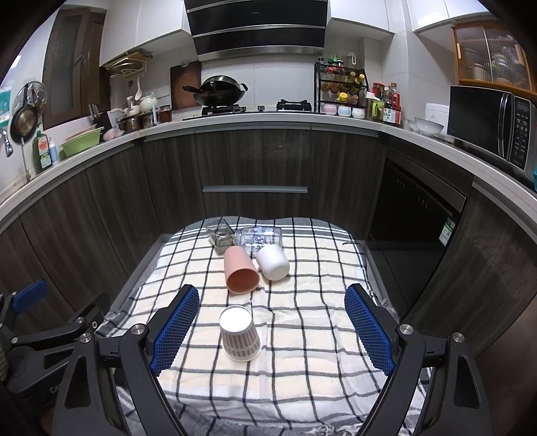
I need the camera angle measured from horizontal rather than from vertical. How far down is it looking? 30°
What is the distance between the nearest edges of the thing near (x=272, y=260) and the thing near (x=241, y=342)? 15 centimeters
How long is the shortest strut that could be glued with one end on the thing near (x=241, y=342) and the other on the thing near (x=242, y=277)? 11 centimeters
